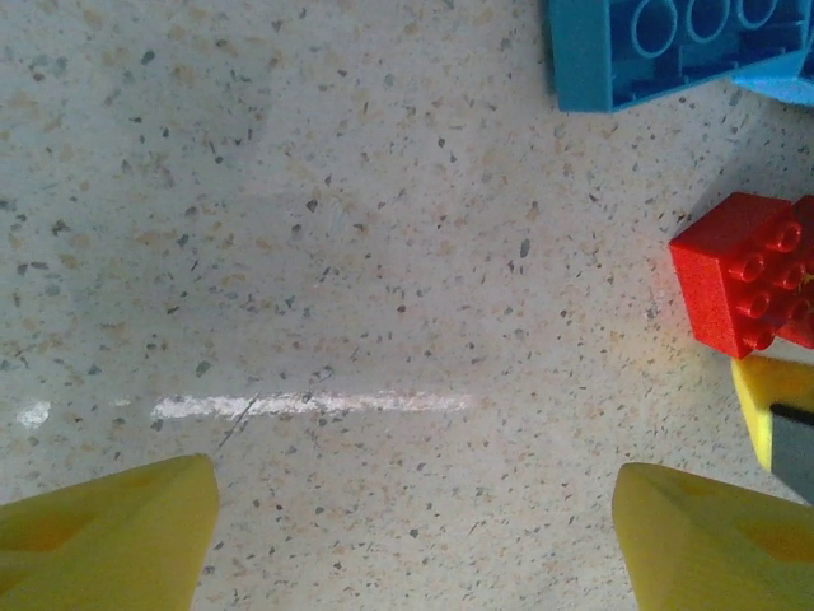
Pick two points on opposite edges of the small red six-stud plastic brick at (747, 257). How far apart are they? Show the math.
Physical size: about 5.1 cm
Edges: (730, 196), (771, 340)
Size in the image = sqrt((771 - 730)^2 + (340 - 196)^2) = 150 px
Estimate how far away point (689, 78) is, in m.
0.119
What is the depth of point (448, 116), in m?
0.124
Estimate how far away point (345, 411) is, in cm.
14.5
